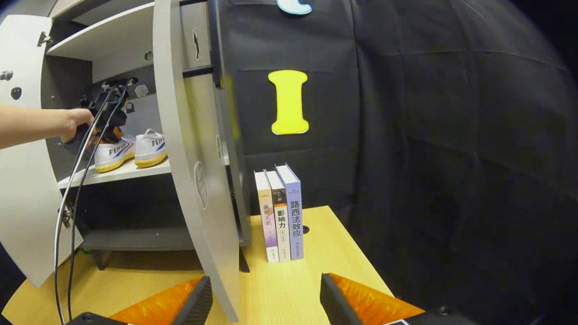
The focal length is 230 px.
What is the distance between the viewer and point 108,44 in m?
0.415

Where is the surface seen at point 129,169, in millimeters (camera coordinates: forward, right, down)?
(399, -347, 9)

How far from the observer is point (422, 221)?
0.713 m

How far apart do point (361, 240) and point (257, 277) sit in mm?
729

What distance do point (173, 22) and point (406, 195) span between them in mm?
900

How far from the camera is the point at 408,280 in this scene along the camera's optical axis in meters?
0.747

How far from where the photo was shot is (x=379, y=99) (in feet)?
2.796

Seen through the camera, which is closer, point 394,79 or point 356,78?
point 394,79

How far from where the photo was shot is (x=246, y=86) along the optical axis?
2.567ft

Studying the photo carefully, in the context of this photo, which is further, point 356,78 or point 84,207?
point 356,78

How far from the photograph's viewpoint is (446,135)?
0.594 m

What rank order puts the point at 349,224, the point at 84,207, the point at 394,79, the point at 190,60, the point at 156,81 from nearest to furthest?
the point at 156,81 < the point at 190,60 < the point at 84,207 < the point at 394,79 < the point at 349,224

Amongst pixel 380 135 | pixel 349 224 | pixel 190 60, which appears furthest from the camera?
pixel 349 224

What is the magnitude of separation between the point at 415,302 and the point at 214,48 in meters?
1.141

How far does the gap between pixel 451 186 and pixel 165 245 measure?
0.855 m

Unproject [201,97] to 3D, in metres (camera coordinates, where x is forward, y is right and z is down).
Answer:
(0.250, -0.105, -0.094)

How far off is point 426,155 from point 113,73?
1.130 m

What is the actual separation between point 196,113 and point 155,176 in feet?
1.956

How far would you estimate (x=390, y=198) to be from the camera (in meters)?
0.864

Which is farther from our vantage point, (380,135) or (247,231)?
(380,135)

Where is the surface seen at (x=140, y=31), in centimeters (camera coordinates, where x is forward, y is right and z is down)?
(42.8, -40.3, -44.8)

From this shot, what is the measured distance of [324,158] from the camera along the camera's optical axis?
0.957 meters

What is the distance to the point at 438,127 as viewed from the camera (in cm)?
61.8
